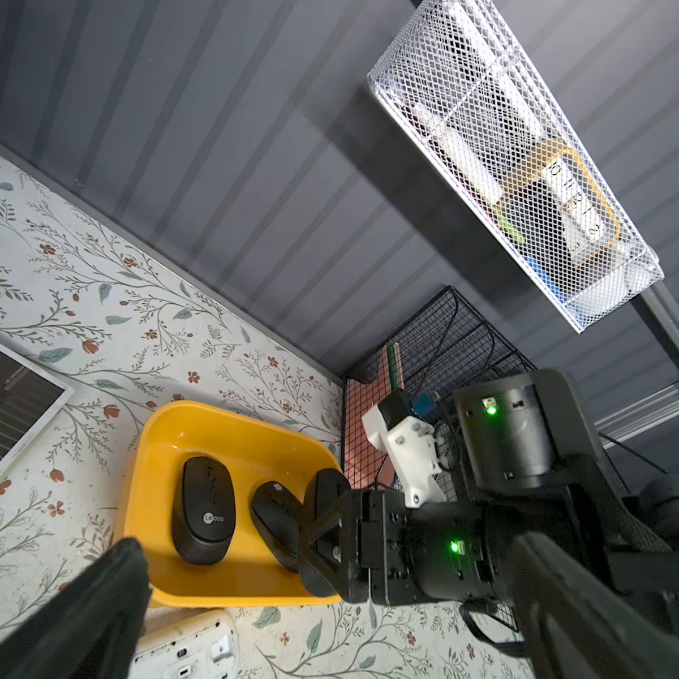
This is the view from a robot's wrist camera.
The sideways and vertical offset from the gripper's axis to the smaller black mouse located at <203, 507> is 11.5 cm to the left and 20.9 cm down.
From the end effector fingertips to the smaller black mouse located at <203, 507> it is 30.7 cm.
